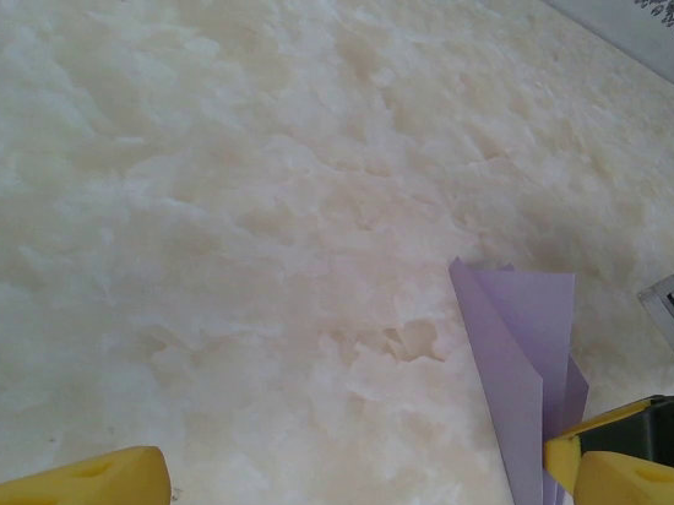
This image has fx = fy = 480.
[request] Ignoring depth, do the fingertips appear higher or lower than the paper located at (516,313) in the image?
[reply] lower
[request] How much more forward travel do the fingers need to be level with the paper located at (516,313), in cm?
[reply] about 19.4 cm
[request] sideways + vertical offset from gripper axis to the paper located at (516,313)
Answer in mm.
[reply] right: 89 mm / down: 66 mm
